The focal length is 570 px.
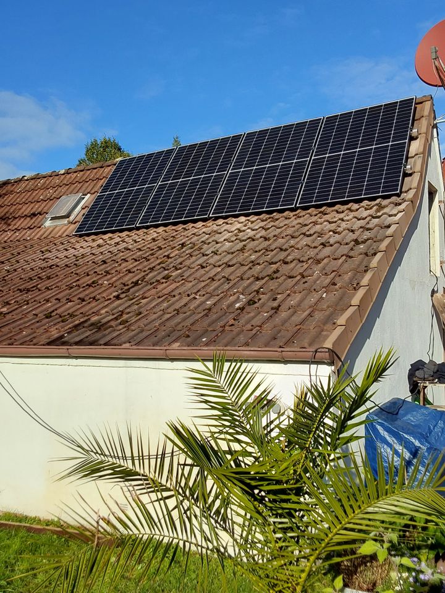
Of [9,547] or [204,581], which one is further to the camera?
[9,547]

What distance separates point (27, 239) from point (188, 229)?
475 centimetres

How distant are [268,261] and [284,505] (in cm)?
466

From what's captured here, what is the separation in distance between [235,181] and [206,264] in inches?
119

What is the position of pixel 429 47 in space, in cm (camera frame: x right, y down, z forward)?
(419, -504, 1160)

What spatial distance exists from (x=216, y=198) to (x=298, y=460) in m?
7.40

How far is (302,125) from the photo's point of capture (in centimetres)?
1191

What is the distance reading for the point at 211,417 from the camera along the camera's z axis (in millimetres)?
4562

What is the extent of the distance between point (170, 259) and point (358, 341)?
3.95 meters

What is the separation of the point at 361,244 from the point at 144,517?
5.05m

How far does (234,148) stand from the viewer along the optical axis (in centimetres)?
1234

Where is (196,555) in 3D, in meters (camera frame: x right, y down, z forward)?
(-0.27, 2.73, 6.04)

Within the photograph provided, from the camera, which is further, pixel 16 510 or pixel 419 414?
pixel 16 510

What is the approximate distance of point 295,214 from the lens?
9.75 metres

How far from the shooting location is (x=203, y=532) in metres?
4.00

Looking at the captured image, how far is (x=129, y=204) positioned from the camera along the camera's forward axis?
12383 mm

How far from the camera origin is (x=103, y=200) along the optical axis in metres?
13.1

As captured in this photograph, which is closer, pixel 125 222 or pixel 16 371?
pixel 16 371

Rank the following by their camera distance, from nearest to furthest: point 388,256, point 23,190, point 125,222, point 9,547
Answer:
point 9,547, point 388,256, point 125,222, point 23,190

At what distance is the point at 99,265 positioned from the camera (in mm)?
10039

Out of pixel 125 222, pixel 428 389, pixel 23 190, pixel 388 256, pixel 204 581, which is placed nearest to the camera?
pixel 204 581

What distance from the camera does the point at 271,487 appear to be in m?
3.90

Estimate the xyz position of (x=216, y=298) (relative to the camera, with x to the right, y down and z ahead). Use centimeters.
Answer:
(-9, 3, 758)
